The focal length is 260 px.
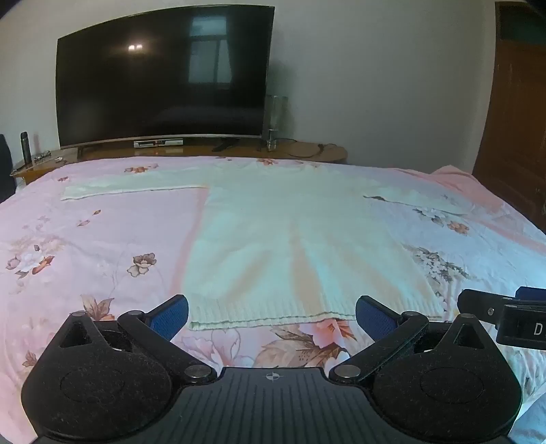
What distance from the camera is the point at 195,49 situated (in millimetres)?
895

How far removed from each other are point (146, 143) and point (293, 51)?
3.053 ft

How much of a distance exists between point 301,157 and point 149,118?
0.77 metres

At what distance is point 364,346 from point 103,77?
145.1cm

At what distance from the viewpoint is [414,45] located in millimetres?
1100

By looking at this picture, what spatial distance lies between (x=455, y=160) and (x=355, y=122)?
3.054 feet

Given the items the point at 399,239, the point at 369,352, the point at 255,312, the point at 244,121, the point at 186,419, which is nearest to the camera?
the point at 186,419

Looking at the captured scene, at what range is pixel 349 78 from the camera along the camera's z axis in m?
1.25

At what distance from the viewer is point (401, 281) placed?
34.0cm

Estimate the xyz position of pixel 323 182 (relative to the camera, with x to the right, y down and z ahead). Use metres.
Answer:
(0.129, -0.139, 0.648)

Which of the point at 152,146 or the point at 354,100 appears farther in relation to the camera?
the point at 354,100

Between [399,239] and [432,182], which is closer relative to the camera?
[399,239]

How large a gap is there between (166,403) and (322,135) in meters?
1.56

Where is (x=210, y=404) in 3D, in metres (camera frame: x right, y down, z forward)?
(-0.015, 0.039, 0.049)

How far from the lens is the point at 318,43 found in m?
1.12

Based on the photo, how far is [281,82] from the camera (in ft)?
4.08

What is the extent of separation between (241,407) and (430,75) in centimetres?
191.9

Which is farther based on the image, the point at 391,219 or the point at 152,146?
the point at 152,146

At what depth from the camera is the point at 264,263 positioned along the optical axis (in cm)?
35.1

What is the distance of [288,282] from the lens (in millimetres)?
323

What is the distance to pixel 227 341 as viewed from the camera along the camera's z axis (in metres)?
0.24

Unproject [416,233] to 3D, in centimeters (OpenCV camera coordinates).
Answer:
(30.3, -0.7, 48.4)

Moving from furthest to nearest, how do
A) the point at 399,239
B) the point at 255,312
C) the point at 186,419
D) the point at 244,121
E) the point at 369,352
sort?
the point at 244,121, the point at 399,239, the point at 255,312, the point at 369,352, the point at 186,419
